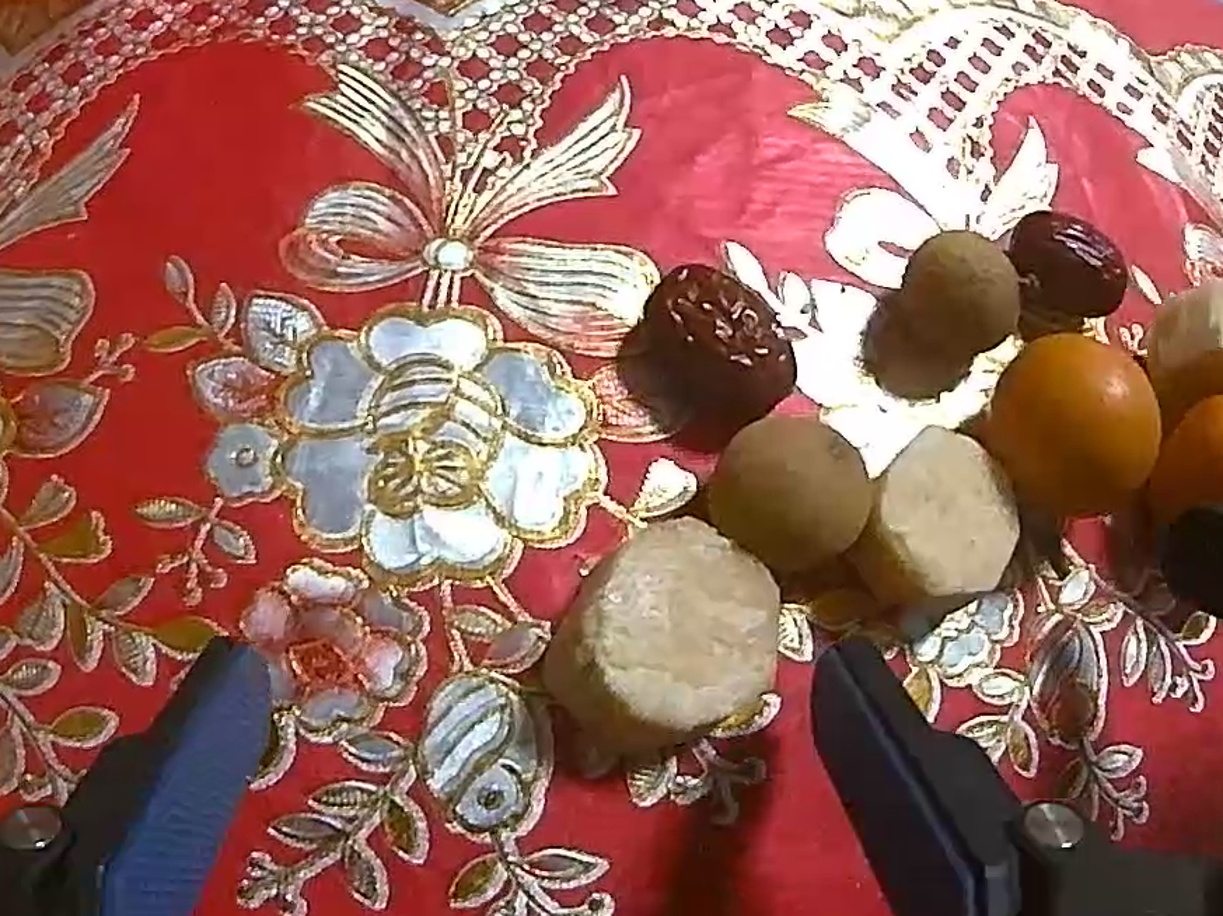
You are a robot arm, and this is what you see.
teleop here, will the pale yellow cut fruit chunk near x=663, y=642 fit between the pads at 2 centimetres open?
No.
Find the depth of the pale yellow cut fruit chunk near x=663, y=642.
~0.116 metres.
